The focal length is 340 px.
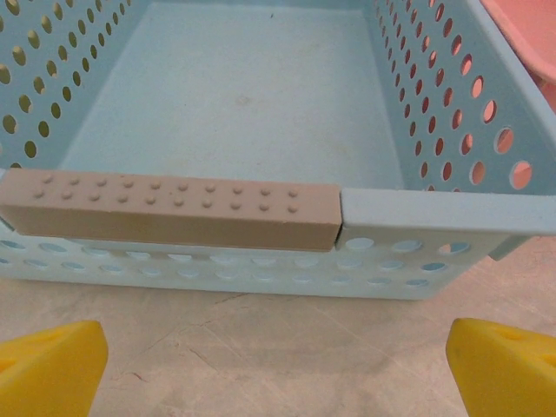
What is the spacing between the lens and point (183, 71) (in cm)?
24.5

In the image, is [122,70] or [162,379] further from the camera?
[122,70]

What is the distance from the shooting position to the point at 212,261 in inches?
4.79

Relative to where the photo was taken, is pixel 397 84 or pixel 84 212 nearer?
pixel 84 212

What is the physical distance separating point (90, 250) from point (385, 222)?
100 millimetres

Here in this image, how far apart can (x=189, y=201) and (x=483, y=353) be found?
78 mm

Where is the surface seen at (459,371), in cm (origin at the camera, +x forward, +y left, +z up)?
(8.9, -4.9, -4.3)

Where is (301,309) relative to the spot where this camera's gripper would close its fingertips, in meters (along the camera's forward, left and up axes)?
(0.055, -0.011, -0.008)

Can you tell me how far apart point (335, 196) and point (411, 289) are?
7.6cm

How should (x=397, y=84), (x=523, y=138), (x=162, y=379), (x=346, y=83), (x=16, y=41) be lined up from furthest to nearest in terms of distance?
(x=346, y=83) → (x=397, y=84) → (x=16, y=41) → (x=162, y=379) → (x=523, y=138)

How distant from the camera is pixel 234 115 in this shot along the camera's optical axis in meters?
0.217

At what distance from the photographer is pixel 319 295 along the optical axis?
148 mm

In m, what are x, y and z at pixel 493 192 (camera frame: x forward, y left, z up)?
(0.117, -0.077, 0.006)

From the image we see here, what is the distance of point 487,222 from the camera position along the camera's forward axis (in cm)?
8.0

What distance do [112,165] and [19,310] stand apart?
86 millimetres

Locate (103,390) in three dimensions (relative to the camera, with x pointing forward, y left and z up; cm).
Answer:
(12.9, 6.4, -6.9)

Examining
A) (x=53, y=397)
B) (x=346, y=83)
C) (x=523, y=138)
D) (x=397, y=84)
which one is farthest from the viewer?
(x=346, y=83)

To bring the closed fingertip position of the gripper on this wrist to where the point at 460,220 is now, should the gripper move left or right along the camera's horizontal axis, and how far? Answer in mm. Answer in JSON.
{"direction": "right", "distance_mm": 44}

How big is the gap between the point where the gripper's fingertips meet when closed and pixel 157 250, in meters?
0.051

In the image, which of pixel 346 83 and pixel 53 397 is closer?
pixel 53 397

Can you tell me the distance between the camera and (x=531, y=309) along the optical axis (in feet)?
0.491

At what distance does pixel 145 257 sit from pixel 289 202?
68 mm

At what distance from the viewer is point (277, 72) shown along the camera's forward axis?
246mm

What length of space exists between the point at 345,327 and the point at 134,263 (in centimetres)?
8.9

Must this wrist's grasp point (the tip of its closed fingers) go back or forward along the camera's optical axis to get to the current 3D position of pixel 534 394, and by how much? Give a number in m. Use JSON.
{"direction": "back", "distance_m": 0.028}

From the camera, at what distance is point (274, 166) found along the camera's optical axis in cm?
19.3

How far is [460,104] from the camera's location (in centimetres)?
14.3
